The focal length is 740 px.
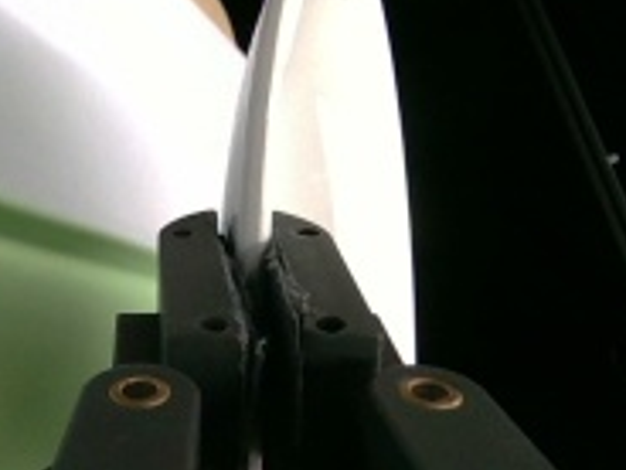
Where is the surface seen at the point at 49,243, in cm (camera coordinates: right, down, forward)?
(-9.1, 0.3, 24.6)

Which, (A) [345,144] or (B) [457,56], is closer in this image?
(A) [345,144]

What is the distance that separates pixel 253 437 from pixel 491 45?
4.600ft

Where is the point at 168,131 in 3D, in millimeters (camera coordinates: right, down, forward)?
(-80, -57, 401)

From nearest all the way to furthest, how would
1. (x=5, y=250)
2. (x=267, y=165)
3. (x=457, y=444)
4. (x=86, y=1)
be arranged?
(x=457, y=444), (x=267, y=165), (x=5, y=250), (x=86, y=1)

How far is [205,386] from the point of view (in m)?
0.082

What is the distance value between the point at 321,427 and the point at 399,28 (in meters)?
1.456

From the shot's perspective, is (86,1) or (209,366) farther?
(86,1)

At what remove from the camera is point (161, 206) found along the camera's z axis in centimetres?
36.4

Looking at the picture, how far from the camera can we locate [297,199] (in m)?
0.211

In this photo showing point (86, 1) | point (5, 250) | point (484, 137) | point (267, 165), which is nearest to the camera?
point (267, 165)

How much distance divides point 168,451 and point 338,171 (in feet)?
0.598

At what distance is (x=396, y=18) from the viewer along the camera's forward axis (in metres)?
1.473

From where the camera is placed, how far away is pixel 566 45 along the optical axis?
137.7 cm

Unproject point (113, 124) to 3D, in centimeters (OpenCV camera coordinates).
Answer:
(-9.4, -5.2, 33.8)

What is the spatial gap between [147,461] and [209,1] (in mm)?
629

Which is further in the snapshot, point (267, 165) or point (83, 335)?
point (83, 335)

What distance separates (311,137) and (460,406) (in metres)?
0.155

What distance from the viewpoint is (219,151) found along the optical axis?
0.472 meters

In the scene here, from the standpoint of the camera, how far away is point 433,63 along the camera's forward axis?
144.0 cm

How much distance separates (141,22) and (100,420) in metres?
0.381

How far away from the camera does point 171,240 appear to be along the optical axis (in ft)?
0.369

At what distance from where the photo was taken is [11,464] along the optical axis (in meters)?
0.201
